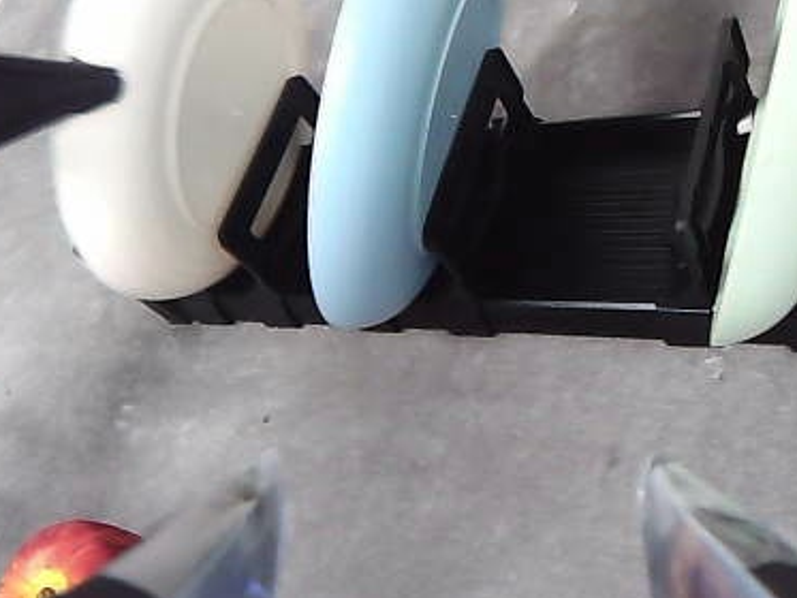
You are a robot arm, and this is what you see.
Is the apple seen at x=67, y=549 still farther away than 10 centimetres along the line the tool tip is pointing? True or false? true
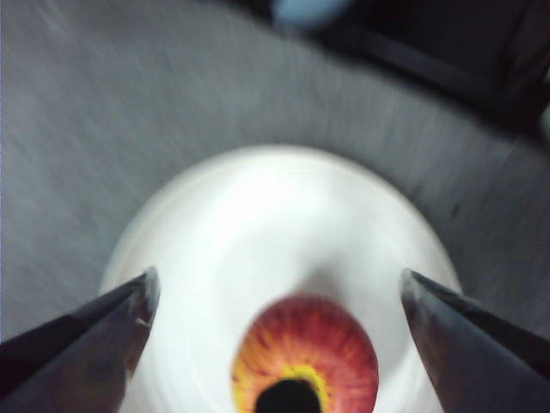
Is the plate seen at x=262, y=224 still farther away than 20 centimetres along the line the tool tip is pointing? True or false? false
